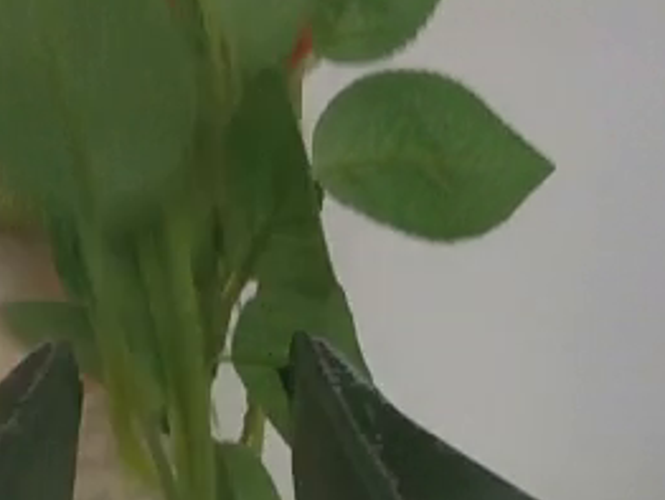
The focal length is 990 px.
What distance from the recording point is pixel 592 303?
59.8cm

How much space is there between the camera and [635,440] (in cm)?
65.3

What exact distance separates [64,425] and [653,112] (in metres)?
0.476

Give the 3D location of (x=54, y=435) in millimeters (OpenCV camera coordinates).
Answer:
(-33, 22, 116)

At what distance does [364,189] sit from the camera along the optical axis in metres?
0.184

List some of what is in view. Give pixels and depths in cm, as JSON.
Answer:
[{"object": "green stems", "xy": [196, 460], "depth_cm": 15.5}]

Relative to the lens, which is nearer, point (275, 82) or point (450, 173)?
point (275, 82)

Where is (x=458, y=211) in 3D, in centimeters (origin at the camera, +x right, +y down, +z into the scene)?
(2.2, -0.7, 18.1)

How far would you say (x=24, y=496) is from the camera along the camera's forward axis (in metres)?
0.096

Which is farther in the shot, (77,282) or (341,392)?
(77,282)

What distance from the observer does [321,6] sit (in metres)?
0.161

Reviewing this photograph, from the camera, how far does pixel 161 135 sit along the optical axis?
0.460 ft

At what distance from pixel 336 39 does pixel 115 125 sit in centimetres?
4.9

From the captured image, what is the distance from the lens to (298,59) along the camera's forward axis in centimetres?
16.2

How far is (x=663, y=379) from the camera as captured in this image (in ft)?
2.079

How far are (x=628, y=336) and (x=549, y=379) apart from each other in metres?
0.052
